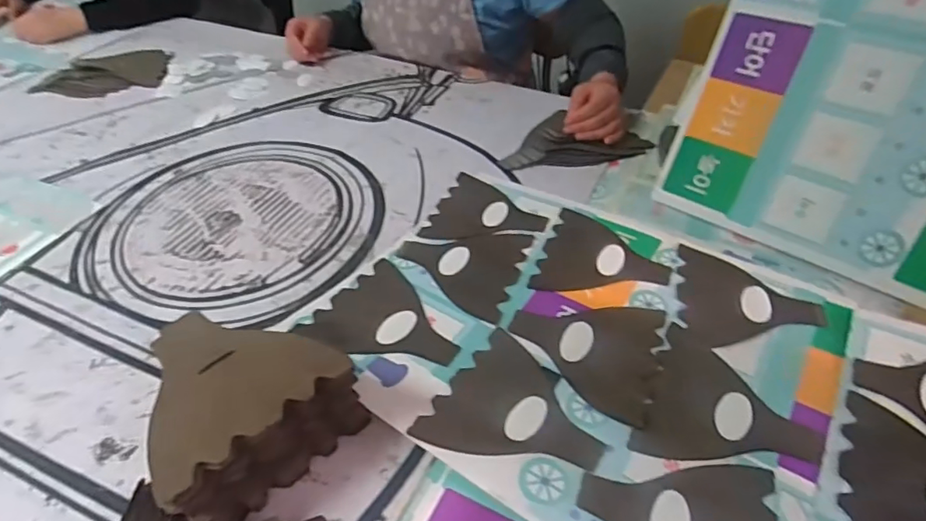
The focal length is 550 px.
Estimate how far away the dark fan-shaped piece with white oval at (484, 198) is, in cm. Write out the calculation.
Edges: (428, 218), (547, 218)
True size ≈ 15.3 cm
Size in pixels = 547 - 428 = 119 px
Depth = focal length · true size / size in pixels = 550 · 15.3 / 119 = 70.7 cm
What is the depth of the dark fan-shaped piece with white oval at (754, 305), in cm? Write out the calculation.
Edges: (677, 252), (826, 323)
True size ≈ 17.3 cm
Size in pixels = √((826 - 677)² + (323 - 252)²) = 165 px
Depth = focal length · true size / size in pixels = 550 · 17.3 / 165 = 57.7 cm
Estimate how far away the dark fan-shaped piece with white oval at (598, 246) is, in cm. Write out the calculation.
Edges: (529, 281), (669, 280)
True size ≈ 16.5 cm
Size in pixels = √((669 - 529)² + (281 - 280)²) = 140 px
Depth = focal length · true size / size in pixels = 550 · 16.5 / 140 = 64.8 cm
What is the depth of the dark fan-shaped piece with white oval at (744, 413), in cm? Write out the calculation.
Edges: (630, 438), (823, 438)
True size ≈ 17.2 cm
Size in pixels = 823 - 630 = 193 px
Depth = focal length · true size / size in pixels = 550 · 17.2 / 193 = 49.0 cm
